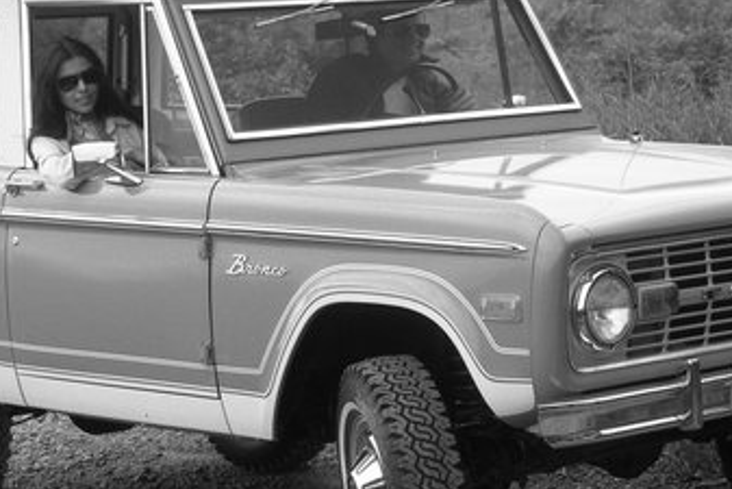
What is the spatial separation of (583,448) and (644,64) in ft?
25.7

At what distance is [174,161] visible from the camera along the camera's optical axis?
20.3 feet

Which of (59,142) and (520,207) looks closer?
(520,207)

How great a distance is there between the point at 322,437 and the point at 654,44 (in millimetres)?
7918

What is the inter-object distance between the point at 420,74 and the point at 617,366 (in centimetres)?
175

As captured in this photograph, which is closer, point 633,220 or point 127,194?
point 633,220

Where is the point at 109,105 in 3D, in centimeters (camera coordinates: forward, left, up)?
(665, 84, 45)

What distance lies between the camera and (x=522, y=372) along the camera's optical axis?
5.03 meters

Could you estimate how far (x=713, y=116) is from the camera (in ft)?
29.1

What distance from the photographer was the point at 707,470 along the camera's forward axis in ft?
23.6

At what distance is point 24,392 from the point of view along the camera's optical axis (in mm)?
6478

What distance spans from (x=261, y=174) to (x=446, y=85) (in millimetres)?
946

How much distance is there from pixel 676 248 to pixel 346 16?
1.73m

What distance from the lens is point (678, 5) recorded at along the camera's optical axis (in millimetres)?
15560

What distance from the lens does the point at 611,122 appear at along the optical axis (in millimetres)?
9574

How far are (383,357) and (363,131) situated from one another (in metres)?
1.03

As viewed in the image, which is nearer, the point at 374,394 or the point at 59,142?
the point at 374,394

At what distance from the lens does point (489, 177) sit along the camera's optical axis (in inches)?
223

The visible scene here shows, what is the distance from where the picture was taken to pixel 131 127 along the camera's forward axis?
6656mm

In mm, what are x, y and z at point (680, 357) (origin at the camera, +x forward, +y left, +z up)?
(5266, -811, -291)

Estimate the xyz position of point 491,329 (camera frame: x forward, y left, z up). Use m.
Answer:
(5.08, -0.31, -0.21)
